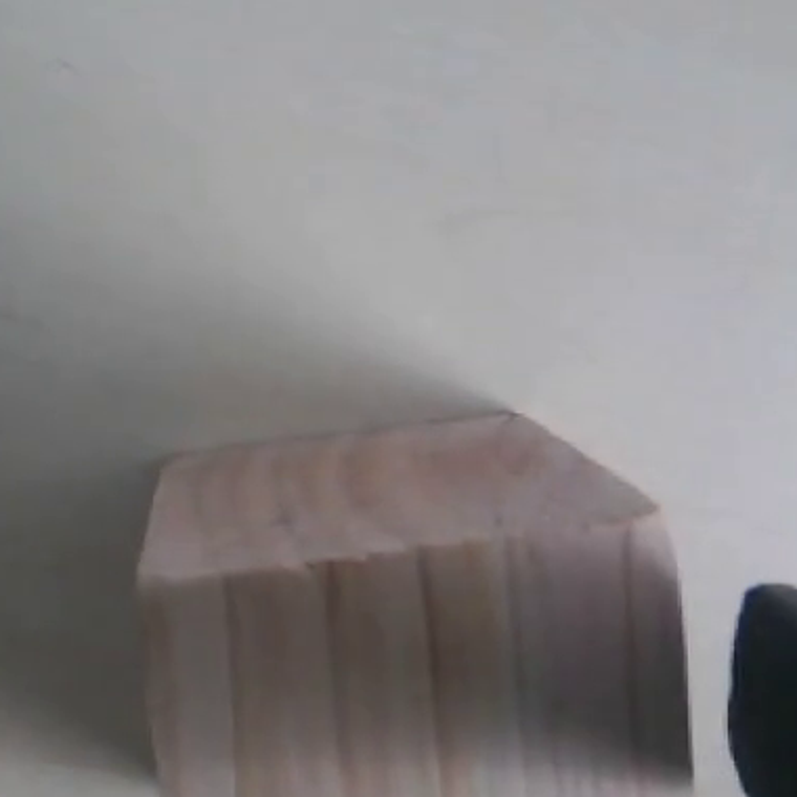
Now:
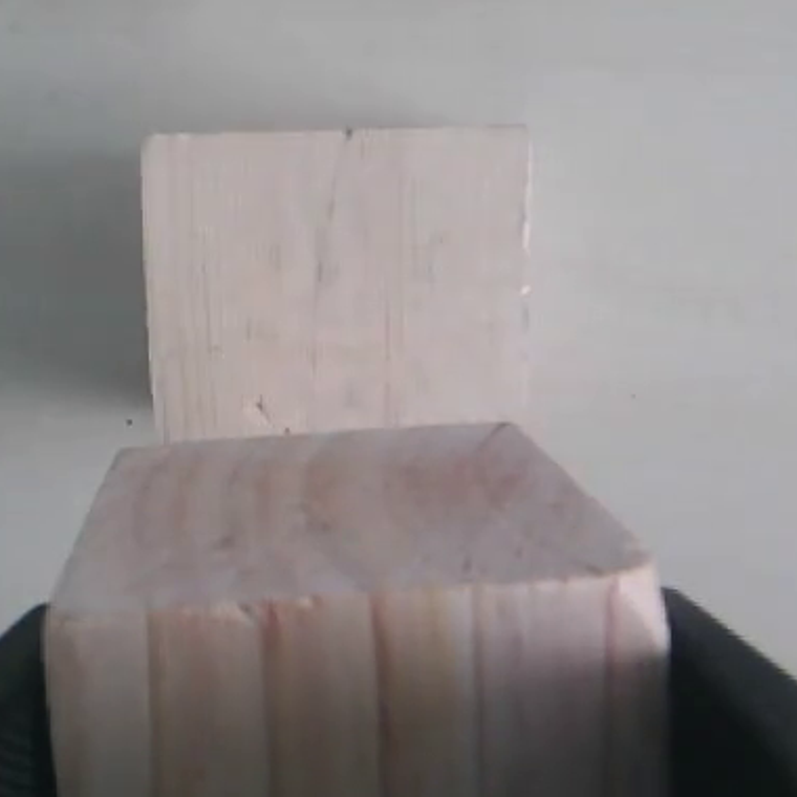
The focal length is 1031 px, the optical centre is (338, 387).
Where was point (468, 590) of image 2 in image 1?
moved
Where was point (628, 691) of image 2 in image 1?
moved
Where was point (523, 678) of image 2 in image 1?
moved
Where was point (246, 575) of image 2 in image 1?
moved
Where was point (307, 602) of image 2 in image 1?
moved
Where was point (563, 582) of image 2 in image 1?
moved
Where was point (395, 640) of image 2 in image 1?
moved
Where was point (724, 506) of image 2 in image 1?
out of view
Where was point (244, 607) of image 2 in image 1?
moved
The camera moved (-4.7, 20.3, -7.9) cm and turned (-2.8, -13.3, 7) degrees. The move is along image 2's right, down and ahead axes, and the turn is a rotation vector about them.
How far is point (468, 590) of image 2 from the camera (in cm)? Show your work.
Match in image 1: it moved, so can't triangulate
Depth by eye: about 9.5 cm
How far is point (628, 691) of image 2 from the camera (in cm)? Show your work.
Match in image 1: it moved, so can't triangulate
Depth by eye: about 9.8 cm
